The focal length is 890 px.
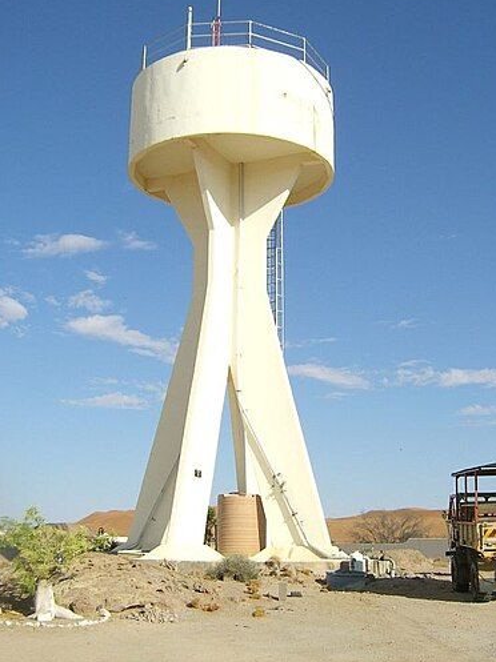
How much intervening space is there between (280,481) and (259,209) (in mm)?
7720

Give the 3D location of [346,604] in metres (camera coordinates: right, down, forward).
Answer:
(1.87, 5.21, 17.05)

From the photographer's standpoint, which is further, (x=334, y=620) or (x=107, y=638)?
(x=334, y=620)

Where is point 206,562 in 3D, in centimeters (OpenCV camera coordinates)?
(-100, 551, 2125)

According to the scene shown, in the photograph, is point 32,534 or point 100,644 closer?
point 100,644

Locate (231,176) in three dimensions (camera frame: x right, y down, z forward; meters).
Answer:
(-0.49, -4.53, 26.00)

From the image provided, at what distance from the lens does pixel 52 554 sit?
14.8m

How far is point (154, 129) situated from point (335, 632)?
15.6 metres

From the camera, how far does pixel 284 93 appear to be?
81.1ft

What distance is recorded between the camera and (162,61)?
25249 millimetres

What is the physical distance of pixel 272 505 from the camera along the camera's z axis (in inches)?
966

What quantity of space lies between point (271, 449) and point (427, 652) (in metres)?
13.7

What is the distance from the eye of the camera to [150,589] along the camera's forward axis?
1546 cm

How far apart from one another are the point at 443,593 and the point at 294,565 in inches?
178

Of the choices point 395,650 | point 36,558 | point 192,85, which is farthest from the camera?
point 192,85

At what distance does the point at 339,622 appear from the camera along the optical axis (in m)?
14.5

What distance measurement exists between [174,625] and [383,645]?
3.45 metres

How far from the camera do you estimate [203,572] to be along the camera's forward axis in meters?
20.8

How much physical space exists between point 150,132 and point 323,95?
5542 mm

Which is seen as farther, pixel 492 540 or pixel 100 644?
pixel 492 540

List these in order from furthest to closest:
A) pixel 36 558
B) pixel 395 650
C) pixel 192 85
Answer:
pixel 192 85 → pixel 36 558 → pixel 395 650

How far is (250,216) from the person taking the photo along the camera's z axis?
25.6 m

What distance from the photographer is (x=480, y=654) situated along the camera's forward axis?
11.1 meters
